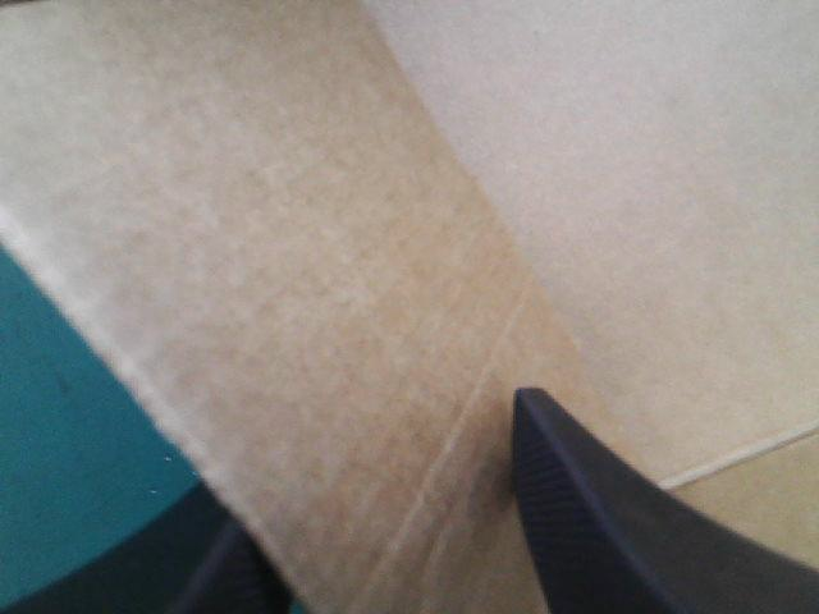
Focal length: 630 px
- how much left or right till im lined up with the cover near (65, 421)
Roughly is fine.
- left: 12 cm
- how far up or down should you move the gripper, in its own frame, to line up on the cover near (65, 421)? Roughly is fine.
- down: 6 cm
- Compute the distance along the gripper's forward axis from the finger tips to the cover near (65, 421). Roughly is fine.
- 10 cm
